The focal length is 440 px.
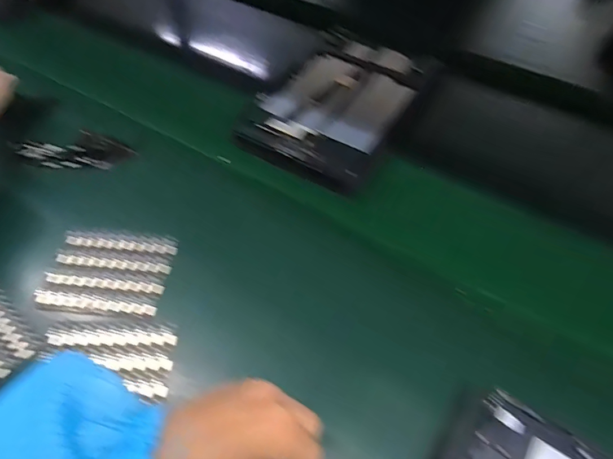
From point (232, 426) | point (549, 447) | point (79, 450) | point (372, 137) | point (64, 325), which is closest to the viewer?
point (79, 450)

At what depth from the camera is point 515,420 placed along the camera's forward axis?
28.9cm

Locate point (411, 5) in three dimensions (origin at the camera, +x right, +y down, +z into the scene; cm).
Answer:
(21.8, -46.5, 90.1)

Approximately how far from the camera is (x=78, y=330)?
14.01 inches

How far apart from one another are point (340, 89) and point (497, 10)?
1.848 ft

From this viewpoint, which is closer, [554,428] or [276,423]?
[276,423]

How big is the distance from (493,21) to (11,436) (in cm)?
99.1

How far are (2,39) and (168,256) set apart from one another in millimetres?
498

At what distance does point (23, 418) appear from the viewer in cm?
21.4

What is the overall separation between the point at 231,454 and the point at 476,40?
36.38 inches

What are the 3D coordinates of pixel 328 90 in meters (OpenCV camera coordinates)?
(0.026, -0.164, 0.512)

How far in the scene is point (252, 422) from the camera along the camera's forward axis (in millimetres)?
242

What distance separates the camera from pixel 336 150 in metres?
0.449

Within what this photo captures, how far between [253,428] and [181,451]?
3.9cm

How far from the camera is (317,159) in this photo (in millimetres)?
446

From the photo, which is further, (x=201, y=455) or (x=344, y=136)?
(x=344, y=136)

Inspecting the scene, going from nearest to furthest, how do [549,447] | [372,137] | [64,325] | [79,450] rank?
[79,450], [549,447], [64,325], [372,137]

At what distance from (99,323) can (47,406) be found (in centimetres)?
14.2

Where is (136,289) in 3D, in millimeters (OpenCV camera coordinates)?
(-147, 52, 377)

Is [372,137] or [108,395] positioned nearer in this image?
[108,395]

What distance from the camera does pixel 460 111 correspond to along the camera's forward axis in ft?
2.184

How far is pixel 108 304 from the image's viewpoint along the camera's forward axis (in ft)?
1.208

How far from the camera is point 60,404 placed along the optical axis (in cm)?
22.6
